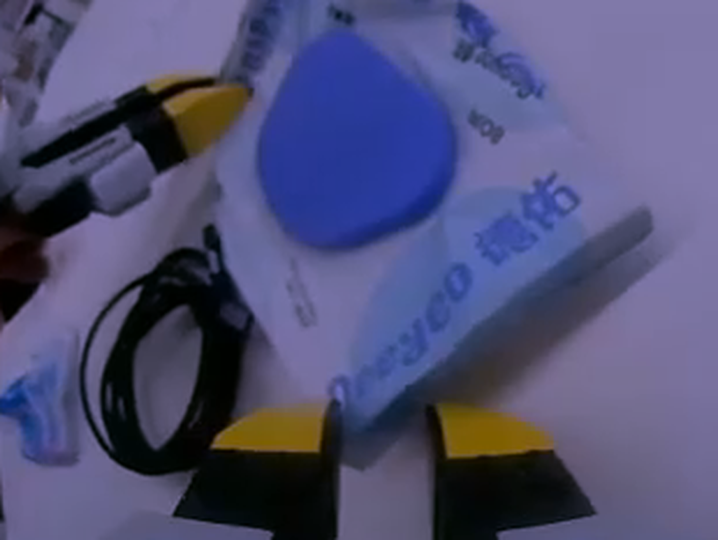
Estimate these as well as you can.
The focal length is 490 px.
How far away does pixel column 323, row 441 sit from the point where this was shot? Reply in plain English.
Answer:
The estimated depth of pixel column 323, row 441 from the camera is 0.096 metres.
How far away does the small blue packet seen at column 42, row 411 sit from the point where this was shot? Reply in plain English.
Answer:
Along the camera's viewing axis, the small blue packet seen at column 42, row 411 is 0.290 metres out.
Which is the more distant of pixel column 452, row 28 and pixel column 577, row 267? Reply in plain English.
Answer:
In terms of distance to the camera, between pixel column 452, row 28 and pixel column 577, row 267 the larger belongs to pixel column 452, row 28.
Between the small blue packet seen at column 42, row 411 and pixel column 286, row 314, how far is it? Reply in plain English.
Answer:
Pixel column 286, row 314 and the small blue packet seen at column 42, row 411 are 0.255 metres apart.
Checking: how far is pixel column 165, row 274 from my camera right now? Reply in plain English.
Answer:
Pixel column 165, row 274 has a depth from the camera of 0.232 metres.
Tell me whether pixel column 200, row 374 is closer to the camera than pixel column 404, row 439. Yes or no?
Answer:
no
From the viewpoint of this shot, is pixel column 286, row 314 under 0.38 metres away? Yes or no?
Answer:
yes
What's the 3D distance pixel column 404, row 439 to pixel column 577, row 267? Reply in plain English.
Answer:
A straight line from pixel column 404, row 439 to pixel column 577, row 267 would be 0.071 metres long.
